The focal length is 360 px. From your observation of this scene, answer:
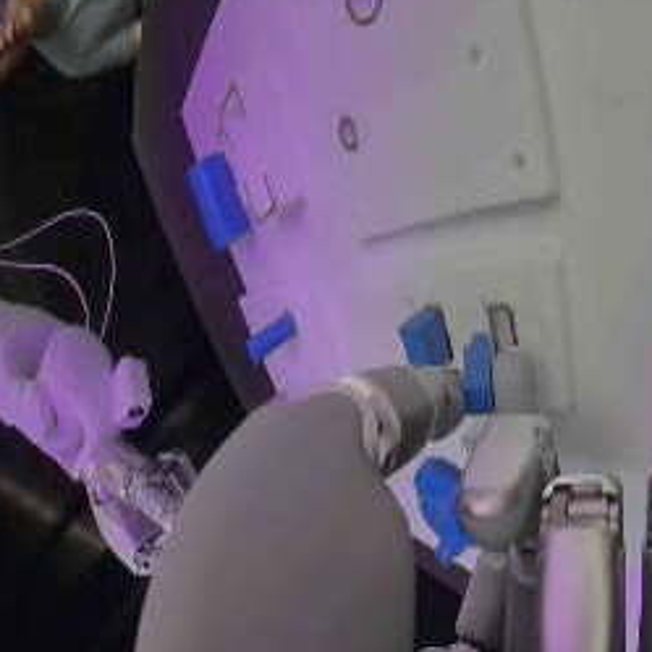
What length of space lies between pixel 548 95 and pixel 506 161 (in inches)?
0.86

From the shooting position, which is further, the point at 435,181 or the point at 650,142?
the point at 435,181

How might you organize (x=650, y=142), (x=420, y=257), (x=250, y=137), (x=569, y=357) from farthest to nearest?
(x=250, y=137), (x=420, y=257), (x=569, y=357), (x=650, y=142)

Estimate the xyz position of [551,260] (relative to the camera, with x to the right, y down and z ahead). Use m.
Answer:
(0.073, -0.022, 0.105)

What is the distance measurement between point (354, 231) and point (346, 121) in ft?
0.146

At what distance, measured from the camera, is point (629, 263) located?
0.275 feet

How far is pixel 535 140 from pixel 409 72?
5.2 centimetres

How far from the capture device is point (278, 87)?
0.192 metres

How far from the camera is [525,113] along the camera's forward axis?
94 mm

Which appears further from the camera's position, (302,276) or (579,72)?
(302,276)

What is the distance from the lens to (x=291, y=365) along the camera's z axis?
1.157ft

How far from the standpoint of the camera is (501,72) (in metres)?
0.095

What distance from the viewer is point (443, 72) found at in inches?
4.39

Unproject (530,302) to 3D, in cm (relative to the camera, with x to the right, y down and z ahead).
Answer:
(7.2, -1.0, 11.6)

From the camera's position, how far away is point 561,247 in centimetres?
10.3

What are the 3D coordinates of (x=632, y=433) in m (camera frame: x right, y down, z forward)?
(0.115, 0.027, 0.098)

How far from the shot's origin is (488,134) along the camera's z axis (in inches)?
4.19

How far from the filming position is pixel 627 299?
87mm

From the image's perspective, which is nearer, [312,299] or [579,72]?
[579,72]

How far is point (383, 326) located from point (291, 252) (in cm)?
9.3

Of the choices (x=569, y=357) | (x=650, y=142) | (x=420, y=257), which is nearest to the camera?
(x=650, y=142)

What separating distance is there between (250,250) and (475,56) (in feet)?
0.822
